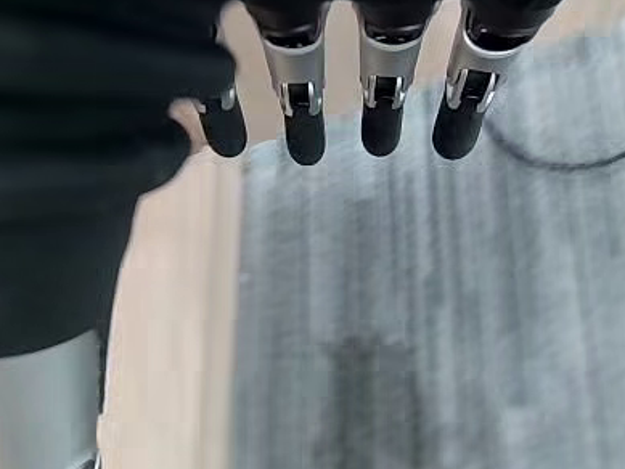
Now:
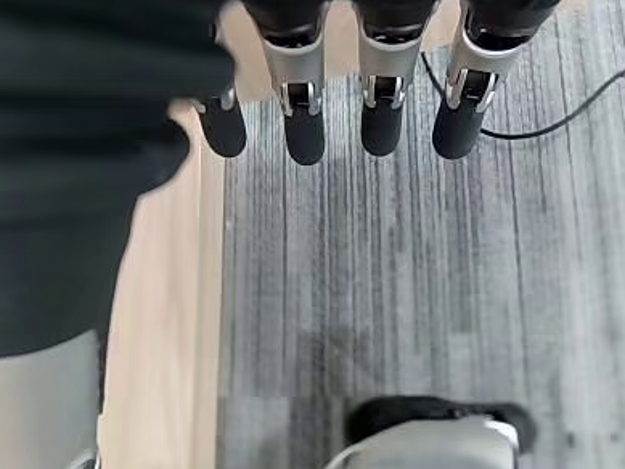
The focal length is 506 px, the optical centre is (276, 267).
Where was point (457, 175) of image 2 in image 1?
[506, 214]
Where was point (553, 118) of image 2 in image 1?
[622, 143]
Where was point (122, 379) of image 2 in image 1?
[115, 459]
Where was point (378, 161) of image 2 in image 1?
[410, 198]
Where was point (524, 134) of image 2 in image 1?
[587, 163]
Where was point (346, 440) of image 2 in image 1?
out of view
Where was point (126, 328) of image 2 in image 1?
[121, 398]
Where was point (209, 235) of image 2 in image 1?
[216, 289]
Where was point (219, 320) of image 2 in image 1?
[228, 387]
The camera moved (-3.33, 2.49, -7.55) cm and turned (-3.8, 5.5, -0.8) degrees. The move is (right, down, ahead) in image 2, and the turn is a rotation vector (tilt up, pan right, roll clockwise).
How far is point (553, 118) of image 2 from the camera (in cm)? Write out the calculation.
Same point in image 1: (622, 143)
Lens distortion: small
Without the rotation = (622, 143) rotated by (3.8, -5.5, 0.8) degrees = (562, 120)
Disparity in x = 562 − 553 = 9 px, too small to triangulate
Depth ≈ 56.7 cm
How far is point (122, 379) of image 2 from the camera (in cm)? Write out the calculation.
Same point in image 1: (115, 459)
Lens distortion: small
Without the rotation = (115, 459) rotated by (3.8, -5.5, 0.8) degrees = (62, 425)
Disparity in x = 62 − 122 = -60 px
Pixels from centre = 62 − 276 = -214 px
Depth = (focal length × move right − pixels from centre × move ahead) / disparity = (506 × (-3.33) − (-214) × (-7.55)) / (-60) = (-1684.98 − 1615.7) / (-60) = -3300.68 / (-60) = 55.0 cm
